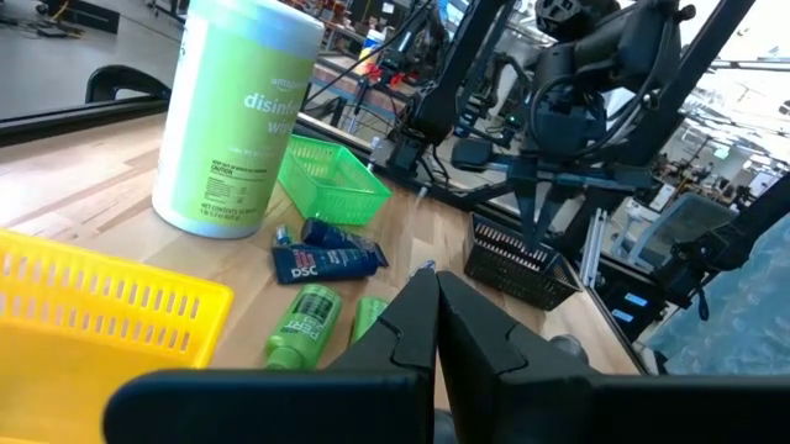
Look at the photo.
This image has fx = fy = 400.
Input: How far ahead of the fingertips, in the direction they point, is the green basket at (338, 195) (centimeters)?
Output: Roughly 37 centimeters.
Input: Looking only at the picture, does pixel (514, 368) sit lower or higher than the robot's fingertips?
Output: Lower.
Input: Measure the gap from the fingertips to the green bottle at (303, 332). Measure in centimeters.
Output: Roughly 21 centimeters.
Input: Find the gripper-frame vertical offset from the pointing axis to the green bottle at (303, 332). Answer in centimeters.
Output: 12 centimeters down.
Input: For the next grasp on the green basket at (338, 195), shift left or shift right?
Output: Left.
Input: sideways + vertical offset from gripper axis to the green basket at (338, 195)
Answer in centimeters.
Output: 8 centimeters to the left, 8 centimeters down.
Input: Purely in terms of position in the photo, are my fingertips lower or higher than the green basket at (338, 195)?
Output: Lower.
